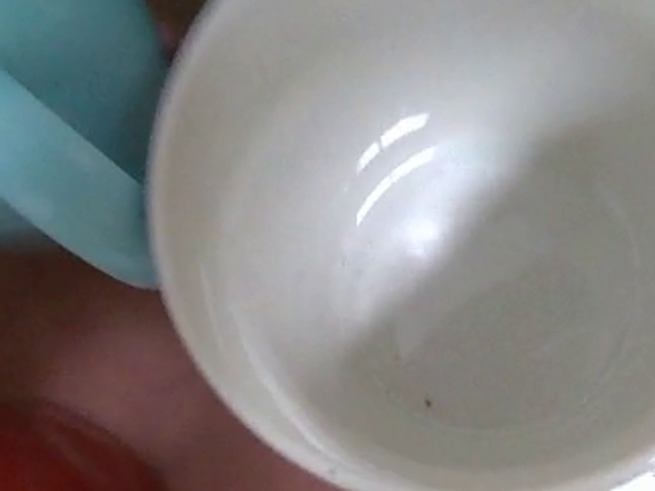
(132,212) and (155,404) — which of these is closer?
(132,212)

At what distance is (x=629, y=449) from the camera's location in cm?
8.9

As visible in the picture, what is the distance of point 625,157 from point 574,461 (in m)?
0.050

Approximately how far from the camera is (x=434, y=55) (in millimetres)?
124

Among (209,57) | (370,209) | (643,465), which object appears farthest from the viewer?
(370,209)

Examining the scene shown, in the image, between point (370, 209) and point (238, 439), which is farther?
point (238, 439)

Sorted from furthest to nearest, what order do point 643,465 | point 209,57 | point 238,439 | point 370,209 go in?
point 238,439 → point 370,209 → point 209,57 → point 643,465

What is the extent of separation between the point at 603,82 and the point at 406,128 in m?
0.031

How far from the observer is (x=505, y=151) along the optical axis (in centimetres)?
13.0

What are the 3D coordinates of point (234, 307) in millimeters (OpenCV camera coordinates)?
(-13, 9, 110)

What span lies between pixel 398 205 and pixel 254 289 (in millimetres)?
32

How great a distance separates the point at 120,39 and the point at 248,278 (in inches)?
2.35

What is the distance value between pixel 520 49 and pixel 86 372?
0.132m

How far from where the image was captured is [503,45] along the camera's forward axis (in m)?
0.121

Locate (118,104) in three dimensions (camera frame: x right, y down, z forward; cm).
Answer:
(-3.9, -2.6, 15.2)

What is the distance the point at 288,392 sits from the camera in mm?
107

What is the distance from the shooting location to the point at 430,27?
12.2 cm

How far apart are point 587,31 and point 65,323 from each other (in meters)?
0.144

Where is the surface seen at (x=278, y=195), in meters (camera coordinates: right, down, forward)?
(-0.007, -0.007, 0.123)

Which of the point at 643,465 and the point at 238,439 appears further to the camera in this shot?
the point at 238,439

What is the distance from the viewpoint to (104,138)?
0.150 meters

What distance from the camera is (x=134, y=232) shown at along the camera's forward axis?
0.111m

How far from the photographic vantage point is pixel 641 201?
0.118m
